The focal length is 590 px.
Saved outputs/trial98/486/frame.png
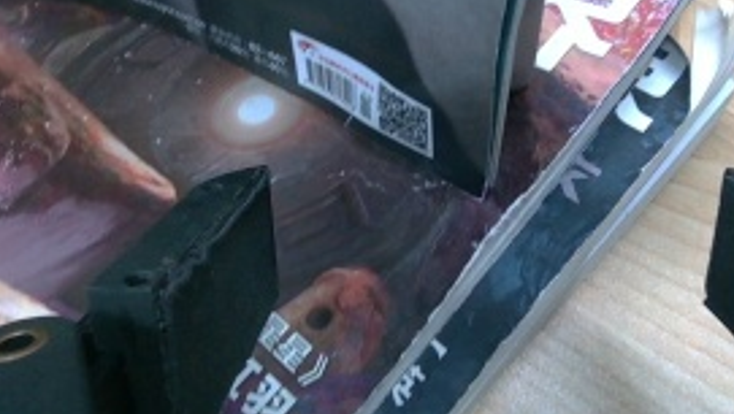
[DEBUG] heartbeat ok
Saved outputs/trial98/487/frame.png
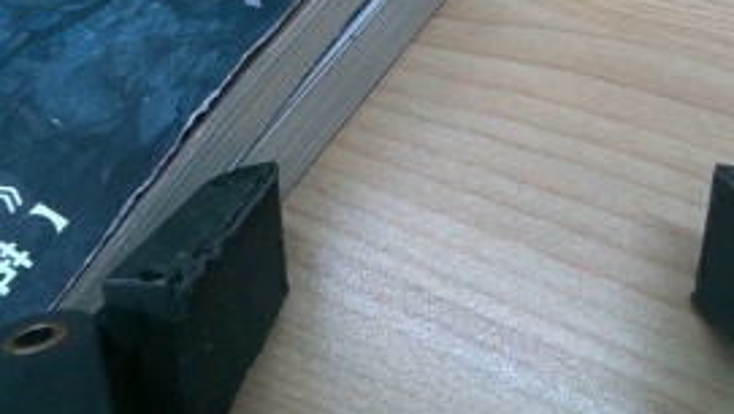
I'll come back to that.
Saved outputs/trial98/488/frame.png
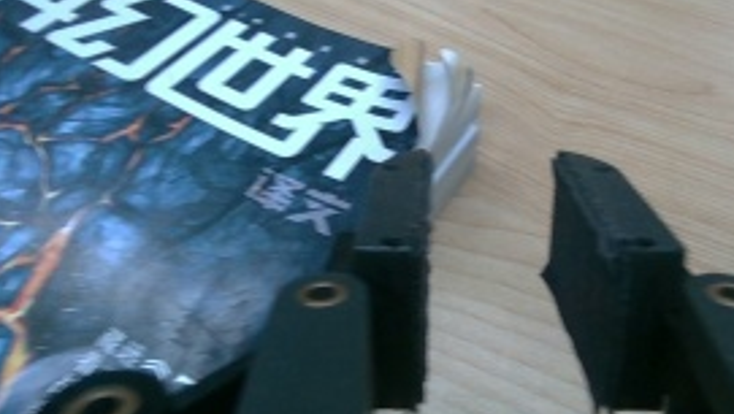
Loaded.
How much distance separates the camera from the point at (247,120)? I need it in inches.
7 inches
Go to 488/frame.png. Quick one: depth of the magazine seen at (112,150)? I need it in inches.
7 inches
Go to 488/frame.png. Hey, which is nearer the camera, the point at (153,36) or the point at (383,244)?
the point at (383,244)
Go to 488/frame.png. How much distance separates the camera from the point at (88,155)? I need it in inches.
7 inches
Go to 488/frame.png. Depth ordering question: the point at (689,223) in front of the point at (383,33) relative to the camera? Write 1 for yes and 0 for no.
1
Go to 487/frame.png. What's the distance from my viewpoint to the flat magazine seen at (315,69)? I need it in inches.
4 inches
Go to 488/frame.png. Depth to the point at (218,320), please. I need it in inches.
5 inches
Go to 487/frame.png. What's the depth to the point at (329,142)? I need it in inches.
5 inches
